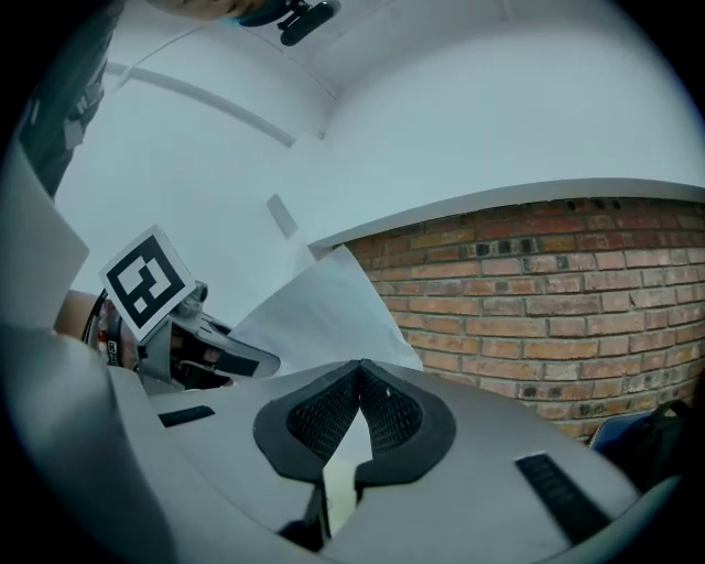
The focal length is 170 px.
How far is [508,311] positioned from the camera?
36.5cm

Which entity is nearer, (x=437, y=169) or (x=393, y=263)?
(x=437, y=169)

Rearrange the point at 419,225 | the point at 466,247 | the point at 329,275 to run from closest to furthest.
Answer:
1. the point at 329,275
2. the point at 466,247
3. the point at 419,225

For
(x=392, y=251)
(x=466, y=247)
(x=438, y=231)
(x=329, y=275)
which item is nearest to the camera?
(x=329, y=275)

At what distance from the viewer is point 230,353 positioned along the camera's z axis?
0.400 ft

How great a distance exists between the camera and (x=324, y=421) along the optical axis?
70 mm

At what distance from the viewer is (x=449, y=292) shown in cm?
49.1

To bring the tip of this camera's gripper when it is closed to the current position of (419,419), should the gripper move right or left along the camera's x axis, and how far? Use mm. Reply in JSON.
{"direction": "right", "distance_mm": 33}

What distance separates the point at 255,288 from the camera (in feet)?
2.564

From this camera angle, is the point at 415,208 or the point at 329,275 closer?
the point at 329,275

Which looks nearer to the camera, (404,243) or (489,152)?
(489,152)

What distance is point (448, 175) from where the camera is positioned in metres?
0.391

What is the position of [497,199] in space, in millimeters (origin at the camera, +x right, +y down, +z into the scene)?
(387, -224, 349)

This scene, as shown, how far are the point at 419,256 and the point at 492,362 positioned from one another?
1.385 ft

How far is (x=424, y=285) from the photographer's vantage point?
0.552 metres

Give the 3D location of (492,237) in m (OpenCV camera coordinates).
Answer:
(0.421, -0.136, 0.421)

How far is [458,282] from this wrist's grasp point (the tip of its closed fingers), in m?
0.498

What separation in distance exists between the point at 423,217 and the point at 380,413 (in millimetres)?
560

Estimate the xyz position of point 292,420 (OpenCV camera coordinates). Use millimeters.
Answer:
(-26, 57, 54)

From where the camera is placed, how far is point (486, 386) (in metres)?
0.357

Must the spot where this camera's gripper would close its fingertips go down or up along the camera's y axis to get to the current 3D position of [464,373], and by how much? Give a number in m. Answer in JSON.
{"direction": "down", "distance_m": 0.225}

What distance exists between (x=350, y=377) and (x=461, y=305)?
0.492 meters

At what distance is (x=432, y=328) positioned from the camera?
50.7 cm

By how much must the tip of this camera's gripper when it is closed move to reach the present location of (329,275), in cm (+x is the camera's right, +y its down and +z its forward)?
(-1.6, -5.8, 3.4)

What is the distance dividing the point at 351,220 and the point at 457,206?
377 millimetres

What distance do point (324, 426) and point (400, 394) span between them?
0.143ft

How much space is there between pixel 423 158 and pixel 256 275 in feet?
2.954
